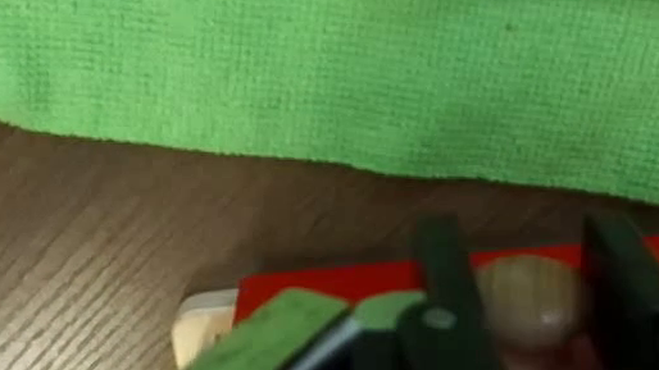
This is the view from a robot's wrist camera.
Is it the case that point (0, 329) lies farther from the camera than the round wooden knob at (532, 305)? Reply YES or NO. YES.
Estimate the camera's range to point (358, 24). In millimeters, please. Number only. 196
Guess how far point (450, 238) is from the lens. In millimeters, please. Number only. 159
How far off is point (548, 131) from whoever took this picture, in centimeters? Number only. 20.4
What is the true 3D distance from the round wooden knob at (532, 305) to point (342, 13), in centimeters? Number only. 8.5
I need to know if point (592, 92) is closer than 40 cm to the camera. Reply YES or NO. YES.
